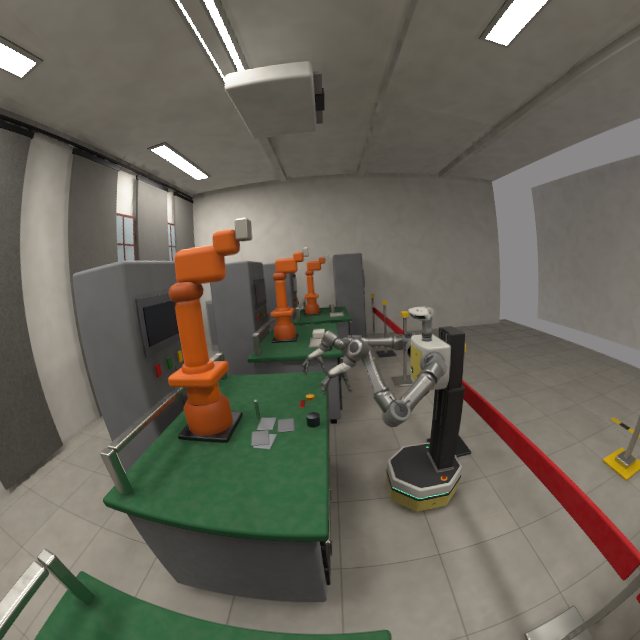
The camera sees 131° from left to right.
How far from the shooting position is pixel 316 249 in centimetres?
650.6

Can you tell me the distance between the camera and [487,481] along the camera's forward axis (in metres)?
1.673

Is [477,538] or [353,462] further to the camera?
[353,462]

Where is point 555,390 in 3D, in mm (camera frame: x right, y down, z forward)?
(3157, 945, 2727)

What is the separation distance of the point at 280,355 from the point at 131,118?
11.991 ft

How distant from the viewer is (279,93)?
1.992 metres

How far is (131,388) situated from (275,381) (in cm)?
105.9

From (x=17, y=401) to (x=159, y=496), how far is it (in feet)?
8.382

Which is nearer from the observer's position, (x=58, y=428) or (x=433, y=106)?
(x=58, y=428)

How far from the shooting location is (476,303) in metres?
6.644

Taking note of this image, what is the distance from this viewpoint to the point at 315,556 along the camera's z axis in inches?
31.52

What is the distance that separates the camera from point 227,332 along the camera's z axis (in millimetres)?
3483

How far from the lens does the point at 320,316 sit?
484.1 centimetres

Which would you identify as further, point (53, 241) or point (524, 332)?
point (524, 332)

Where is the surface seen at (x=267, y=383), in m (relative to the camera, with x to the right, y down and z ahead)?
(-0.394, 0.477, 2.037)

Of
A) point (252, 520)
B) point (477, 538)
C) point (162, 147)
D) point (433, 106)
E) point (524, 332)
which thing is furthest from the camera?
point (524, 332)

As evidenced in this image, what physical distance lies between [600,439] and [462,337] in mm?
2235

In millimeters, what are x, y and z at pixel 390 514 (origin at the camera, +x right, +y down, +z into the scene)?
(492, 1357, 1580)

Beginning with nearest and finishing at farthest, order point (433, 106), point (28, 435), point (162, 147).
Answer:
point (28, 435)
point (433, 106)
point (162, 147)

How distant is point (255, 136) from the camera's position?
2.838m

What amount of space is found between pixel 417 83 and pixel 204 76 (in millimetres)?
2517

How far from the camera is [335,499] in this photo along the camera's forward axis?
1.798m

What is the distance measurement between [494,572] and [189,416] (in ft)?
6.411
